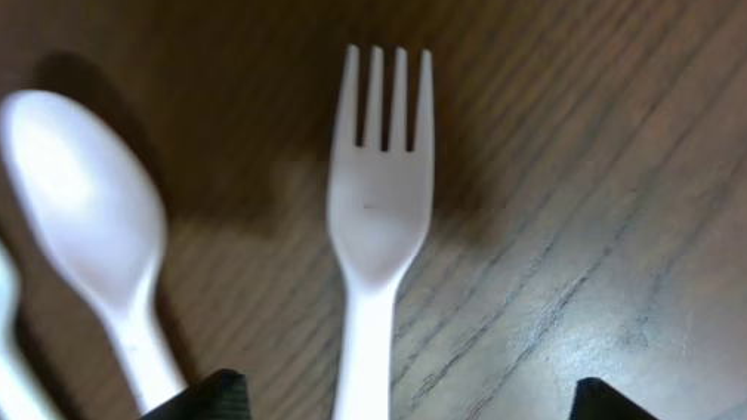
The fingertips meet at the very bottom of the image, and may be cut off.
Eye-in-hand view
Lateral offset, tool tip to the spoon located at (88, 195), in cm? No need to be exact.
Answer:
left by 8 cm
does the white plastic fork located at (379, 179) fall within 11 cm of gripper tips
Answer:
yes
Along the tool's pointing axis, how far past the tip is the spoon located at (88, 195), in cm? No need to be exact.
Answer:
4 cm
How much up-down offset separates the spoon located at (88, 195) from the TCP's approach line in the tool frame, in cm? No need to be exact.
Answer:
up by 3 cm
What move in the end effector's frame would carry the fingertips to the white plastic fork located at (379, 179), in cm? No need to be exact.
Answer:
left by 1 cm, up by 3 cm and forward by 5 cm
